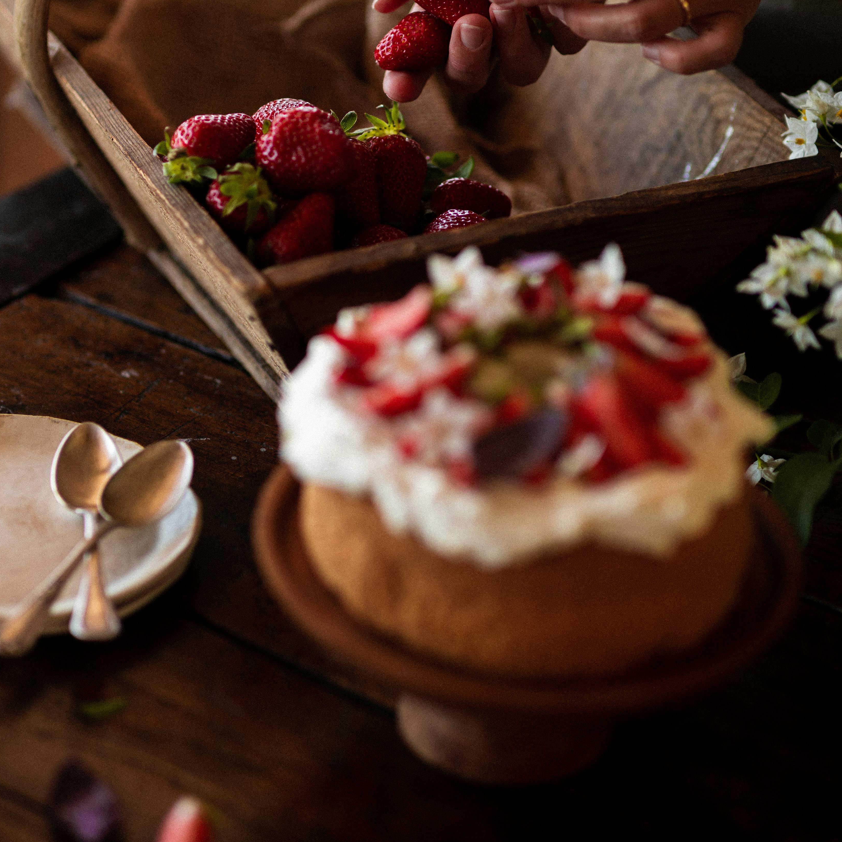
How far away from the viewer does the wooden cake stand sit in mm? Just the number. 638
How far is pixel 471,568 from where the picture was taken in mm? Just the number. 651
How far back is pixel 502,808 relative to the golden cake crust near 525,594, as seen by the camera in mm? Just the number. 103
How much distance separates the camera from the cake near 523,466 in mm? Just the number. 642
